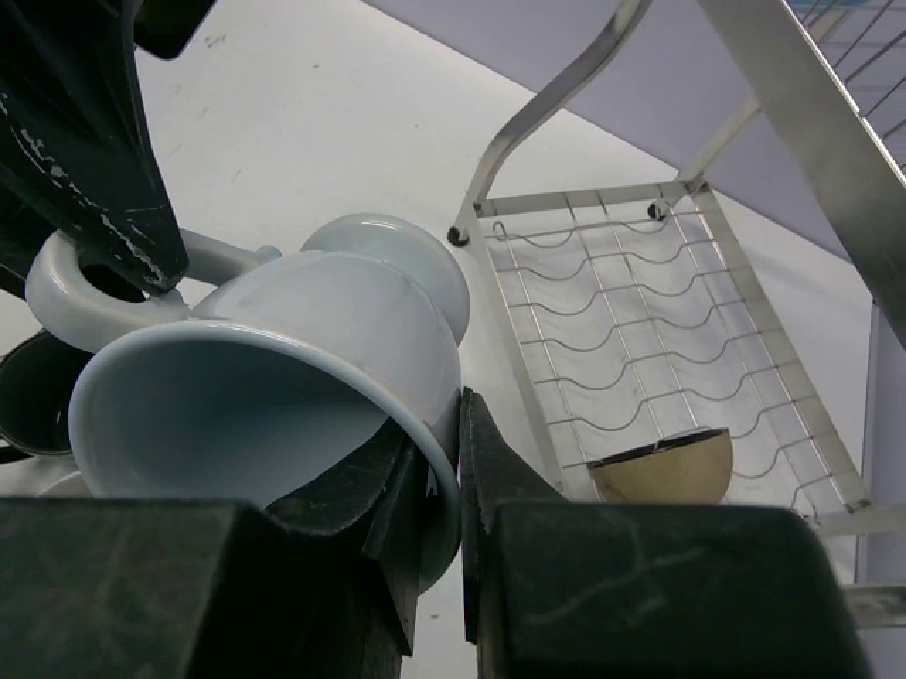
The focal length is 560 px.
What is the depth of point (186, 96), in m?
0.584
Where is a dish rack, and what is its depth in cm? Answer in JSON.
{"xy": [643, 333], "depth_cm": 54.6}
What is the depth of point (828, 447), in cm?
52.4
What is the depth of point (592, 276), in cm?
57.0
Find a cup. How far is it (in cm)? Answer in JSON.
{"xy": [237, 395], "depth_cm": 15.6}
